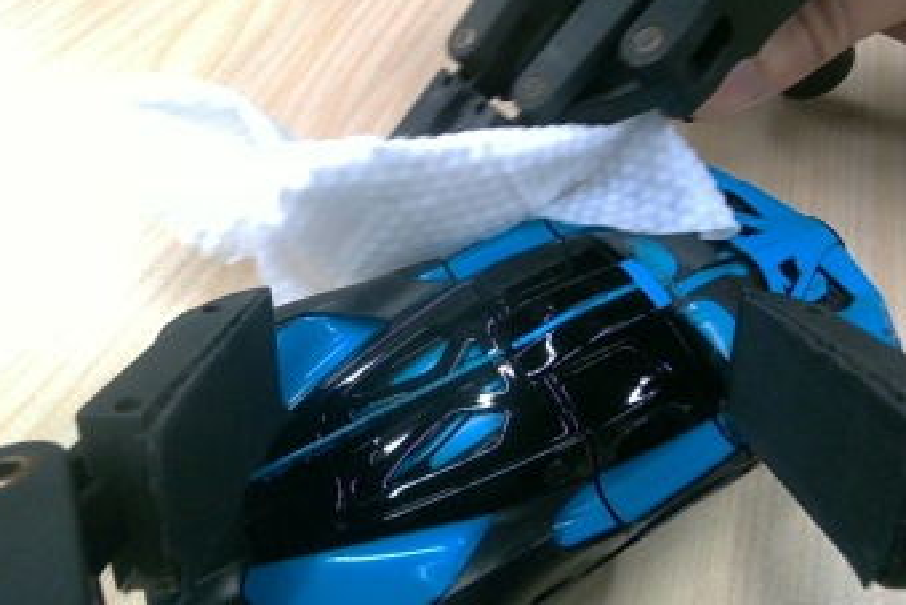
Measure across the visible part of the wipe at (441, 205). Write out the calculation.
Real size ≈ 12.2 cm
Opposite edges: (160, 186), (734, 226)
Apparent size = sqrt((734 - 160)^2 + (226 - 186)^2) = 575 px
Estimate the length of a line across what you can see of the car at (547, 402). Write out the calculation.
Real size ≈ 6.2 cm
Opposite edges: (491, 237), (602, 559)
Apparent size = sqrt((602 - 491)^2 + (559 - 237)^2) = 341 px
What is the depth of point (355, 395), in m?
0.096
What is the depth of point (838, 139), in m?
0.179
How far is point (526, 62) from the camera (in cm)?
13.5
